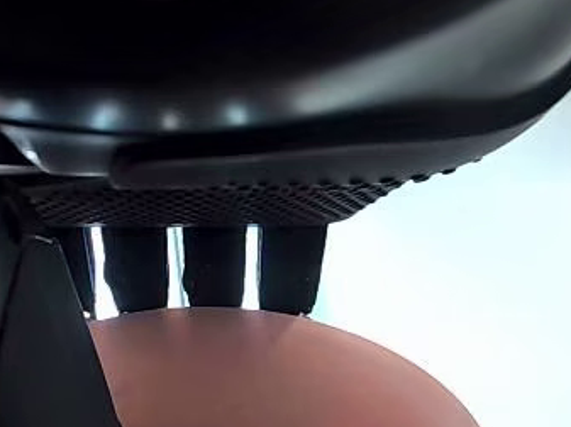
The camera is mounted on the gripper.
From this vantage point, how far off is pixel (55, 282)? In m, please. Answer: 0.057 m
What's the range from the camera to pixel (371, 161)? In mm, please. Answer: 64 mm
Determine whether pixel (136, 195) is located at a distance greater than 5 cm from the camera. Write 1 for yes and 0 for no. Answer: 1
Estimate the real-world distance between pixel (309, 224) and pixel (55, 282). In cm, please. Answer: 5.5 cm
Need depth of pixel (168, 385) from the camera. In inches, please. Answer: 4.0 in
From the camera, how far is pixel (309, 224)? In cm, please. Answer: 10.2 cm
